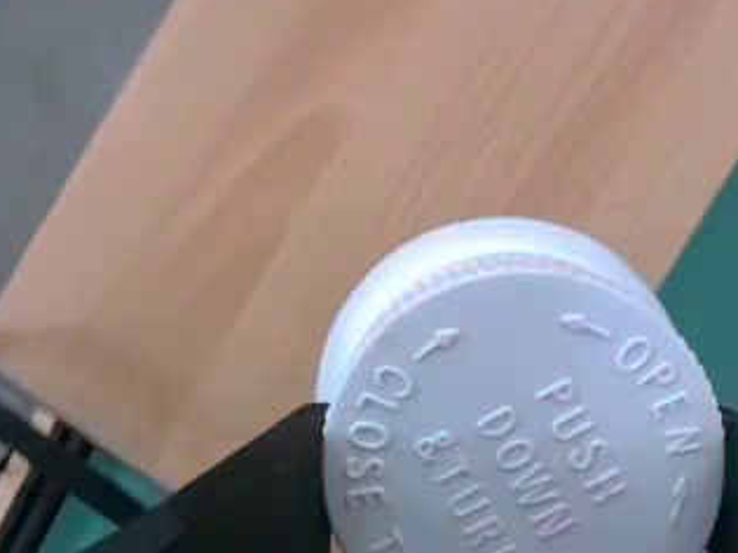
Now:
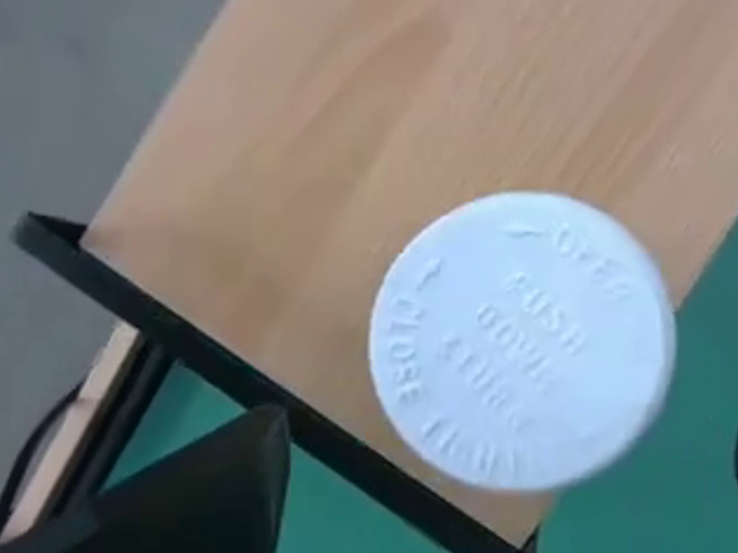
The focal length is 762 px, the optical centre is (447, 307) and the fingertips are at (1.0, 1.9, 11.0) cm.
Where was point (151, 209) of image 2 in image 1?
[42, 314]
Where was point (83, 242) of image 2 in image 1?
out of view
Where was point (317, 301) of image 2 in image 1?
[216, 406]
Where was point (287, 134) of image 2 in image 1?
[180, 235]
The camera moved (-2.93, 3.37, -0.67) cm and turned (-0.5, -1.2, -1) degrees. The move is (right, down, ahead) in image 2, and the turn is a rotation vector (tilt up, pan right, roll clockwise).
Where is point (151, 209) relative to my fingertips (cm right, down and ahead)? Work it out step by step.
Match in image 1: (42, 314)
Lens distortion: small
Corrected for the turn = (42, 314) rotated by (0.5, 1.2, 1) degrees = (62, 300)
Shift in y = 300 - 209 = 91 px
Pixels from centre = 300 - 307 = -7 px
Depth = (focal length * move down - pixels from centre * move ahead) / shift = (762 * 3.37 - (-7) * (-0.67)) / 91 = (2567.94 - 4.69) / 91 = 2563.25 / 91 = 28.2 cm
Right of the camera = (x - centre x) * depth / focal length = (151 - 447) * 28.2 / 762 = -11.0 cm
Down from the camera = (y - centre y) * depth / focal length = (209 - 307) * 28.2 / 762 = -3.6 cm
From the fingertips = (right, down, depth) - fingertips = (-11.0, -3.6, 28.2) - (1.0, 1.9, 11.0) = (-12.0, -5.5, 17.2) cm
Would closing now pinch that exact spot? no
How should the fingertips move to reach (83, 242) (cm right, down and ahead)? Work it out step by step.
Match in image 1: out of view, so can't triangulate
Estimated depth: about 28.5 cm
Right of the camera = (x - centre x) * depth / focal length = (83 - 447) * 28.5 / 762 = -13.6 cm
Down from the camera = (y - centre y) * depth / focal length = (242 - 307) * 28.5 / 762 = -2.4 cm
From the fingertips = (right, down, depth) - fingertips = (-13.6, -2.4, 28.5) - (1.0, 1.9, 11.0) = (-14.6, -4.3, 17.5) cm
Would closing now pinch that exact spot? no
